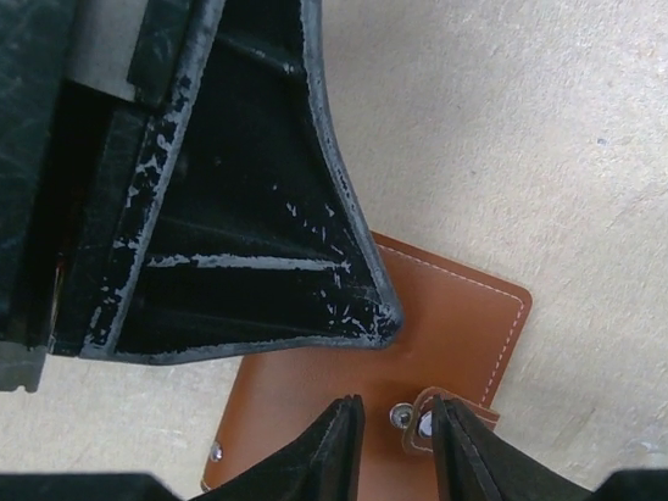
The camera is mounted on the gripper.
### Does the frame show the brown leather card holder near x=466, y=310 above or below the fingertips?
above

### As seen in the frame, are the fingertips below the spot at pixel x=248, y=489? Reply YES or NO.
NO

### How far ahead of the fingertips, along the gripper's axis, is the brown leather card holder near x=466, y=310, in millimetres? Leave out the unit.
34

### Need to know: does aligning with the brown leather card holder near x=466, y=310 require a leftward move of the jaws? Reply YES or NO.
NO

